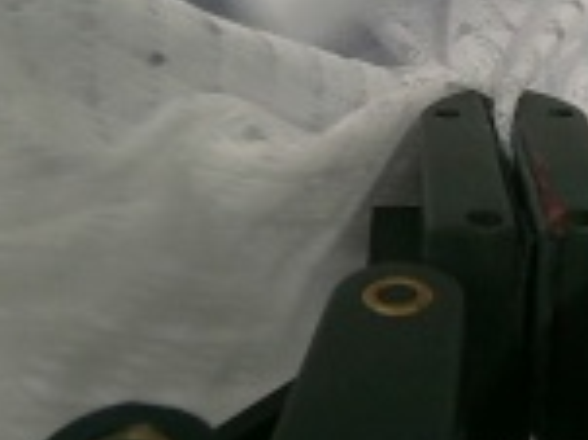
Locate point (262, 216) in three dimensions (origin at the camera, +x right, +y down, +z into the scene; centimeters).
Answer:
(-0.3, -0.1, 10.6)

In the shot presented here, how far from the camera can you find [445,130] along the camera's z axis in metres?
0.090

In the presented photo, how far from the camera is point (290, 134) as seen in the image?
0.345 ft

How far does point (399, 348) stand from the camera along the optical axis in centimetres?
6.4

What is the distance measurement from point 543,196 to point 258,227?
40 mm

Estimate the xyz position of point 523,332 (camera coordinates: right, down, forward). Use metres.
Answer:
(0.021, 0.010, 0.075)

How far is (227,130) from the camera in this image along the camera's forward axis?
0.106 meters

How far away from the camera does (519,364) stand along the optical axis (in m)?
0.075

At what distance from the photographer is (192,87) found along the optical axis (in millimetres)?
106

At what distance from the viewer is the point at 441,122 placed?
9.2cm

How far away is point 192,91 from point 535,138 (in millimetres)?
43

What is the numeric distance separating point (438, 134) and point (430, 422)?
0.040 metres

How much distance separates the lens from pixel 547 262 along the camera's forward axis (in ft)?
0.237

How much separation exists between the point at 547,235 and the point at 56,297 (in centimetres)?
6.1

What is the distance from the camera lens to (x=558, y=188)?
0.251ft

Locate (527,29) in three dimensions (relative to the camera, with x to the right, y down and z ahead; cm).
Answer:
(3.0, -2.4, 10.3)

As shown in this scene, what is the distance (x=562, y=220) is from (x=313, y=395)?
1.07 inches
